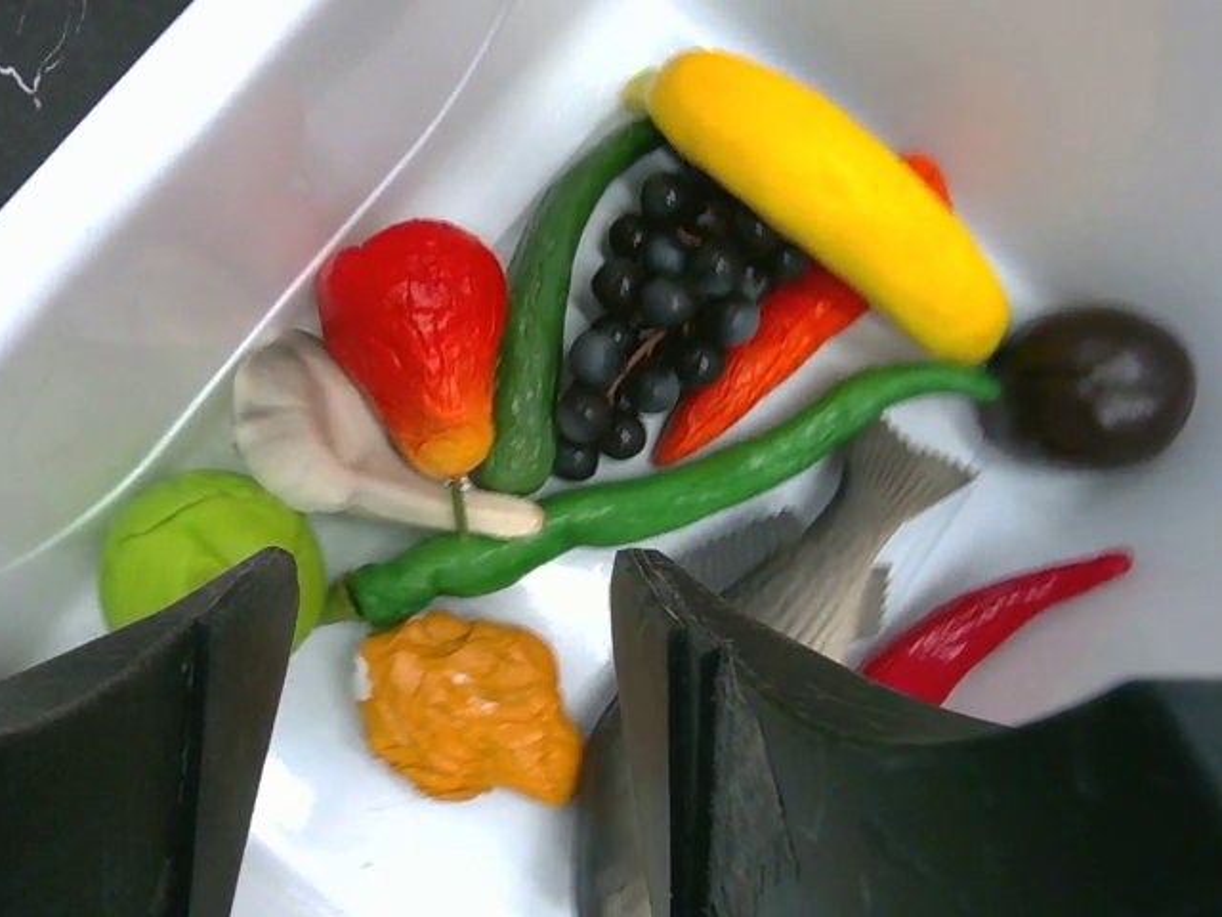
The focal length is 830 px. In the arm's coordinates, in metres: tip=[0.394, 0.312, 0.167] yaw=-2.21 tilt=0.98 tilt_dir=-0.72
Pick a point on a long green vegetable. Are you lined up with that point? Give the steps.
Long green vegetable: at (611, 514)
Going straight down, the gripper lands at: (423, 555)
Gap right in the picture ≈ 0.064 m
Gap up in the picture ≈ 0.013 m
Picture right, in the arm's axes = (cos(yaw), sin(yaw)) = (cos(-2.21), sin(-2.21)) = (-0.597, -0.803)
Picture up, in the arm's axes = (-sin(yaw), cos(yaw)) = (0.803, -0.597)
Move = gap right × picture right + gap up × picture up = 0.064 × (-0.597, -0.803) + 0.013 × (0.803, -0.597) = (-0.028, -0.059) m
Target = tip + move = (0.394, 0.312) + (-0.028, -0.059) = (0.366, 0.253) m
Distance to move = √((-0.028)² + (-0.059)²) = 0.065 m
Lined up (within 0.02 m)? 0.065 ≥ 0.02, so no
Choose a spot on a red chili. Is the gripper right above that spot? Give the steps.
Red chili: at (927, 660)
Going straight down, the gripper lands at: (423, 555)
Gap right in the picture ≈ 0.178 m
Gap up in the picture ≈ -0.038 m
Picture right, in the arm's axes = (cos(yaw), sin(yaw)) = (cos(-2.21), sin(-2.21)) = (-0.597, -0.803)
Picture up, in the arm's axes = (-sin(yaw), cos(yaw)) = (0.803, -0.597)
Move = gap right × picture right + gap up × picture up = 0.178 × (-0.597, -0.803) + (-0.038) × (0.803, -0.597) = (-0.137, -0.120) m
Target = tip + move = (0.394, 0.312) + (-0.137, -0.120) = (0.257, 0.192) m
Distance to move = √((-0.137)² + (-0.120)²) = 0.182 m
Lined up (within 0.02 m)? 0.182 ≥ 0.02, so no
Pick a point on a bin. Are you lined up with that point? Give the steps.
Bin: at (314, 119)
Going straight down, the gripper lands at: (423, 555)
Gap right in the picture ≈ -0.028 m
Gap up in the picture ≈ 0.100 m
Picture right, in the arm's axes = (cos(yaw), sin(yaw)) = (cos(-2.21), sin(-2.21)) = (-0.597, -0.803)
Picture up, in the arm's axes = (-sin(yaw), cos(yaw)) = (0.803, -0.597)
Move = gap right × picture right + gap up × picture up = -0.028 × (-0.597, -0.803) + 0.100 × (0.803, -0.597) = (0.097, -0.037) m
Target = tip + move = (0.394, 0.312) + (0.097, -0.037) = (0.491, 0.275) m
Distance to move = √(0.097² + (-0.037)²) = 0.104 m
Lined up (within 0.02 m)? 0.104 ≥ 0.02, so no
